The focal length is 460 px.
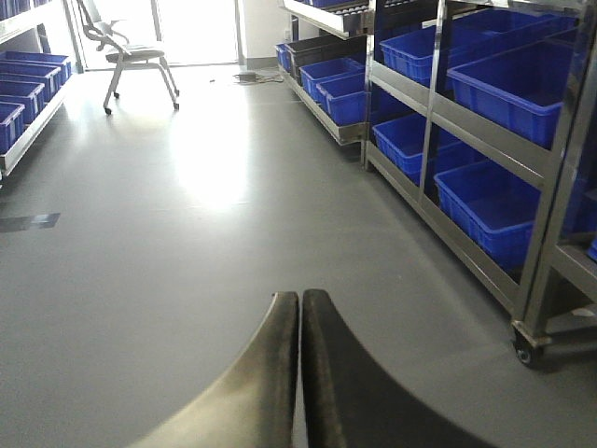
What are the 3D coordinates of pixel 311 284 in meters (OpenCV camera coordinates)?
(0.045, 0.269, 1.633)

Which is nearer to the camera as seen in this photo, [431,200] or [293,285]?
[293,285]

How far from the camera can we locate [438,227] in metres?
1.710

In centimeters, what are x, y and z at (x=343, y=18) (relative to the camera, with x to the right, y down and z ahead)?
(21.6, -90.4, 221.8)

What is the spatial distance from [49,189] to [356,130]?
1.614 metres

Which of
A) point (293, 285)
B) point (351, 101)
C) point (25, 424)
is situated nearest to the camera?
point (25, 424)

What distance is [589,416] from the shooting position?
3.723 ft

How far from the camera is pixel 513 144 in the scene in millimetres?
1239

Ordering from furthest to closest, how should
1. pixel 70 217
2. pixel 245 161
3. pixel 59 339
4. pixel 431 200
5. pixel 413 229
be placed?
pixel 245 161, pixel 70 217, pixel 413 229, pixel 431 200, pixel 59 339

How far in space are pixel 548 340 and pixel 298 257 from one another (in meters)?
0.872

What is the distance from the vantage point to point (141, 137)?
3.083 m

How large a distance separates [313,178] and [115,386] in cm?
144.3

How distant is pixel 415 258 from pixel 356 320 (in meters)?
0.424

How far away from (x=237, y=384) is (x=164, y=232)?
1.981 m

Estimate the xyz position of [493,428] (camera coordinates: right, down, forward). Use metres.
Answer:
(0.467, 0.528, 1.116)

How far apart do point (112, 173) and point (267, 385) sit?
269.5cm

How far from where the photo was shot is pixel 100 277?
170.0 cm

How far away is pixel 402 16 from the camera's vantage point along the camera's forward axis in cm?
217.7

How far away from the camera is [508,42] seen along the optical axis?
1629mm

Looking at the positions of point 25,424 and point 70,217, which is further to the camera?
point 70,217

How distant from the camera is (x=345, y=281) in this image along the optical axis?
1.638 metres

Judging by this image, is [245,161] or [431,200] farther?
[245,161]

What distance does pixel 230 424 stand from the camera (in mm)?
63
